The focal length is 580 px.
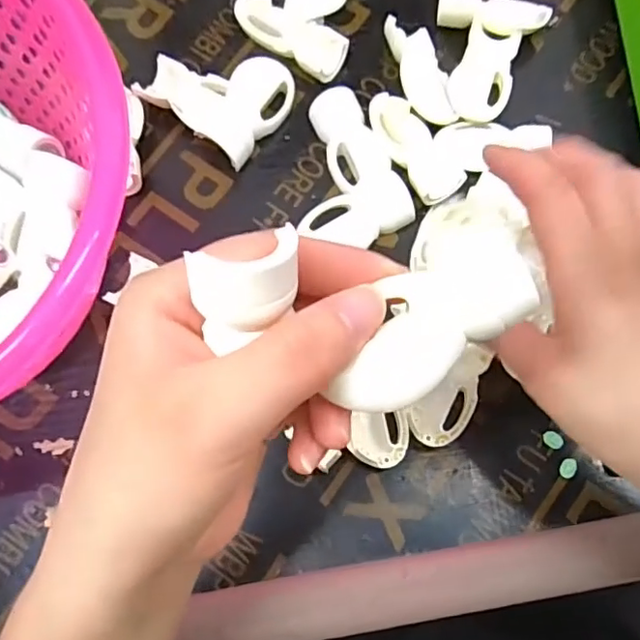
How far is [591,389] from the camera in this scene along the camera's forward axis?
8.10 inches

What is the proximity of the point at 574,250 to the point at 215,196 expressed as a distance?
0.705 feet

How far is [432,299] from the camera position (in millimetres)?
163

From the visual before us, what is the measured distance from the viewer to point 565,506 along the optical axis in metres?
0.282

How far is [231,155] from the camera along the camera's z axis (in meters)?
0.355

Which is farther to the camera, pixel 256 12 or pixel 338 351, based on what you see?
pixel 256 12

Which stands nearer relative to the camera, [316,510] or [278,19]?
[316,510]

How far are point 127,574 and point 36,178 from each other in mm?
248

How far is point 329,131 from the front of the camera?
36.2cm

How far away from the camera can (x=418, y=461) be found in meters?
0.296

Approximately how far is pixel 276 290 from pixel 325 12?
0.955 feet

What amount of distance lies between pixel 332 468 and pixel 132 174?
0.643 ft

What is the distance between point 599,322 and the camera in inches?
8.03

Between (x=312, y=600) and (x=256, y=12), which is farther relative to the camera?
(x=256, y=12)

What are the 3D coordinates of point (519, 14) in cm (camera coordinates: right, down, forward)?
(12.1, -17.5, 37.5)

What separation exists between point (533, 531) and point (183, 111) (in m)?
0.304

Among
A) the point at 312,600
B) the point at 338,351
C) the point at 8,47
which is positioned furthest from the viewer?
the point at 8,47

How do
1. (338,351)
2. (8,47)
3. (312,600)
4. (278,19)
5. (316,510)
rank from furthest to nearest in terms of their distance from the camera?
(278,19) > (8,47) > (316,510) > (312,600) > (338,351)

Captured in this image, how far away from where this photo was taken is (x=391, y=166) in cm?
35.0

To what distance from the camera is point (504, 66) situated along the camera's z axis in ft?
1.191

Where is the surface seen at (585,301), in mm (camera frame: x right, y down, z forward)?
(97, -5, 208)

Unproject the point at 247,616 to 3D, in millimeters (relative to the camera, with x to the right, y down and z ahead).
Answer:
(-35, 145, 261)

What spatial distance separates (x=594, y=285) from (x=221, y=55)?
0.282 meters
